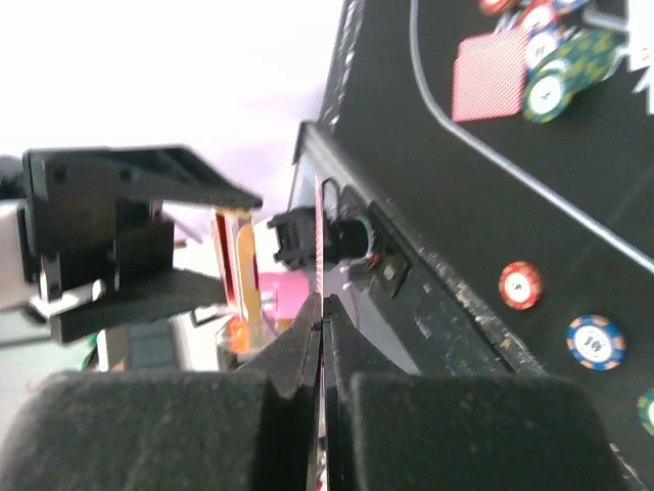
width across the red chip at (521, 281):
3.8 centimetres
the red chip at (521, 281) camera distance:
36.1 centimetres
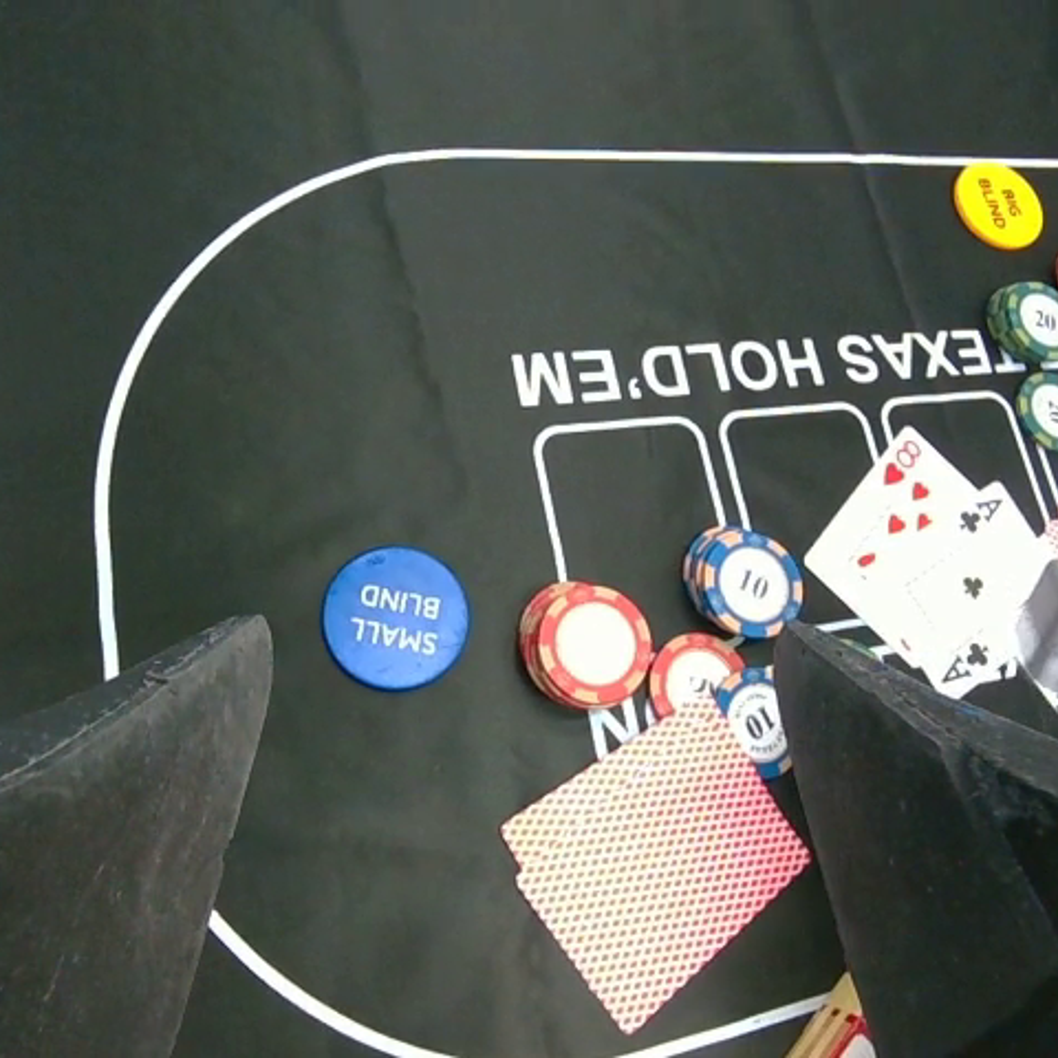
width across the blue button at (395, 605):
4.9 centimetres
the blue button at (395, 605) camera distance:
29.3 centimetres
